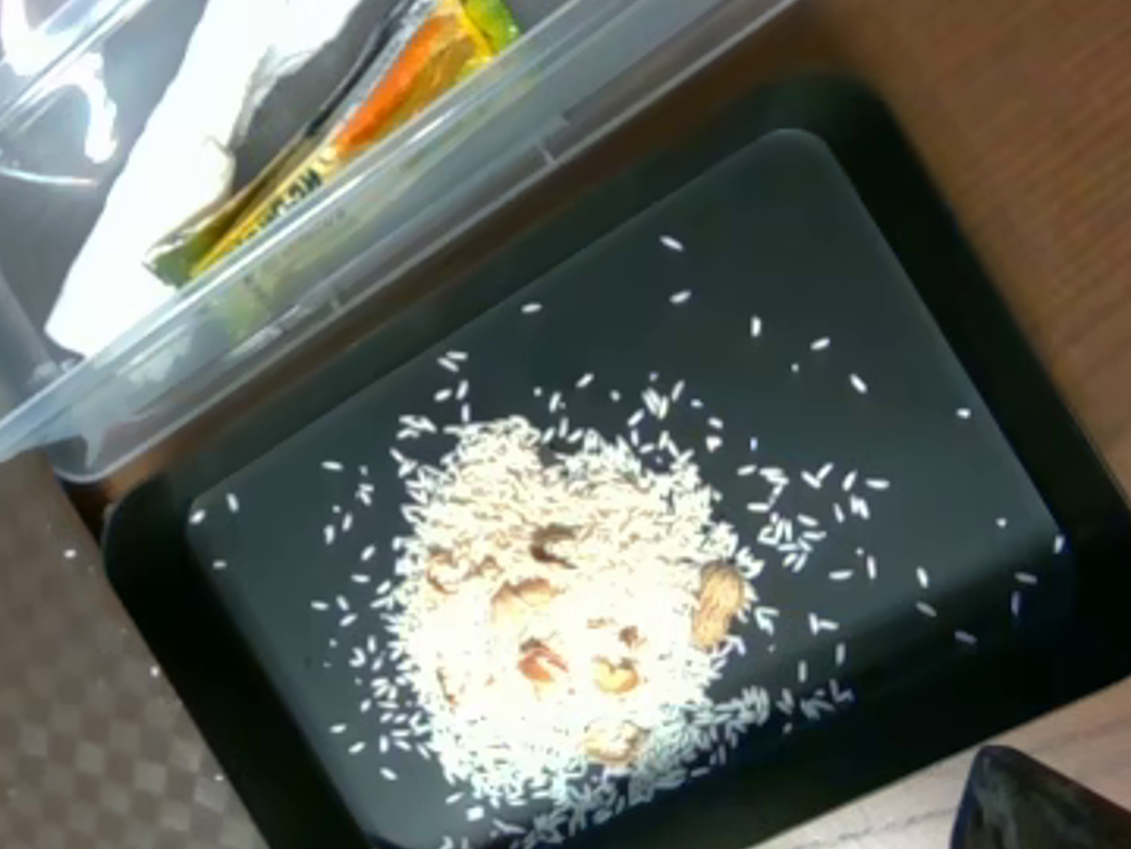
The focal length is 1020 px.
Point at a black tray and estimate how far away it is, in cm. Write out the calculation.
Position in the image: (780, 218)
Edges: (248, 803), (1019, 335)
Span in the image = √((1019 - 248)² + (803 - 335)²) = 902 px
True span ≈ 28.3 cm
Depth = focal length · true span / span in the image = 1020 · 28.3 / 902 = 32.0 cm
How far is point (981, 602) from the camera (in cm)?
30.7
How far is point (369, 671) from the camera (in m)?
0.356
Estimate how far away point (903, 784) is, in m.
0.317
